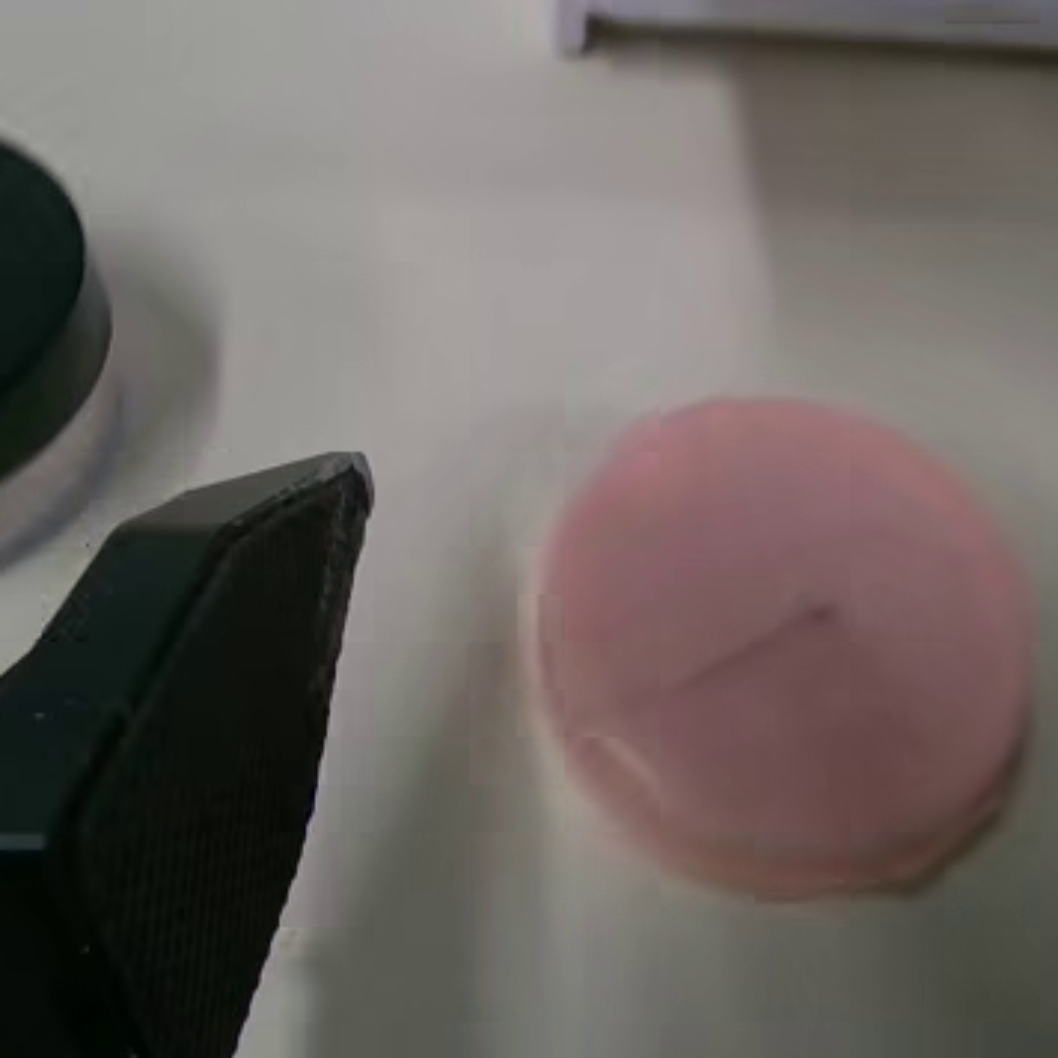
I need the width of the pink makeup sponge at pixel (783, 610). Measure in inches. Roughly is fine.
2 in

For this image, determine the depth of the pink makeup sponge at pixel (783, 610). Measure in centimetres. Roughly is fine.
13 cm

